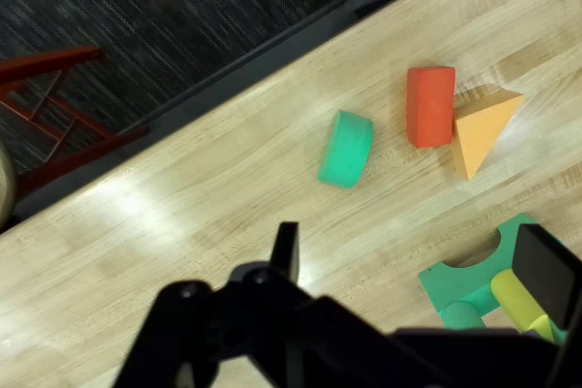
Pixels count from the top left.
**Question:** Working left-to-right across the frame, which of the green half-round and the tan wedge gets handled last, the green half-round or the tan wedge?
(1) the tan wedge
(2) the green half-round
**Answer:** (1)

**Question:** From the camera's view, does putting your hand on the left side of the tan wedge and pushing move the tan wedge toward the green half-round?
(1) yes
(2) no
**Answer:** (2)

